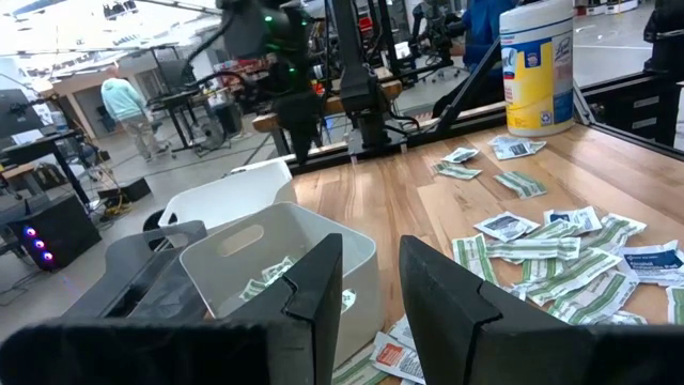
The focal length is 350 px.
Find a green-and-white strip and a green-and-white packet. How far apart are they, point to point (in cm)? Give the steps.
Green-and-white strip: pixel (596, 261), depth ~ 29.6 cm
Green-and-white packet: pixel (588, 305), depth ~ 26.0 cm
Offset in the image plane ~ 4.2 cm
Depth offset = 29.6 - 26.0 = 3.6 cm
Distance = sqrt(offset in the image plane**2 + depth offset**2) = sqrt(4.2**2 + 3.6**2) = 5.5 cm
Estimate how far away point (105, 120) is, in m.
4.13
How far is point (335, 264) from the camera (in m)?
0.08
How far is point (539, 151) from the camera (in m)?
0.53
